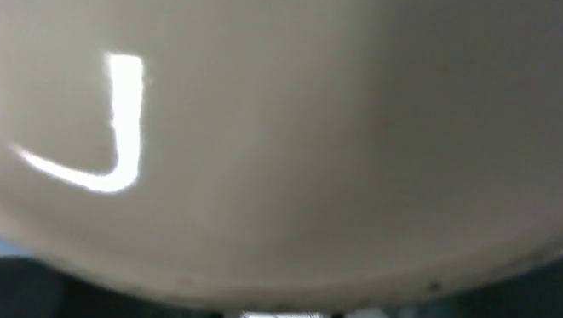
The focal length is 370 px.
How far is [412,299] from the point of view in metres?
0.047

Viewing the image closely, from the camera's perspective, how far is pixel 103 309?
40 millimetres

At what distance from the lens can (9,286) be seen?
0.033 m

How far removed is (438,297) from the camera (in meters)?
0.040

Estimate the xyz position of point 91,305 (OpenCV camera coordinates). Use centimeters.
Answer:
(-1.9, 1.5, 3.7)

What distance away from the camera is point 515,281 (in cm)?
3.3

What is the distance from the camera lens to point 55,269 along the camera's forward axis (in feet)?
0.112

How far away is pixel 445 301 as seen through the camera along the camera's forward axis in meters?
0.039

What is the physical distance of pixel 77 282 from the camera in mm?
35

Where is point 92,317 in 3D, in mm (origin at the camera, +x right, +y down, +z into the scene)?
(-19, 16, 37)

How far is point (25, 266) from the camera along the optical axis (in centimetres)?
3.5

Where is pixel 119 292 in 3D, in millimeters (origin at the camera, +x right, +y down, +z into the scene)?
(-19, 16, 43)
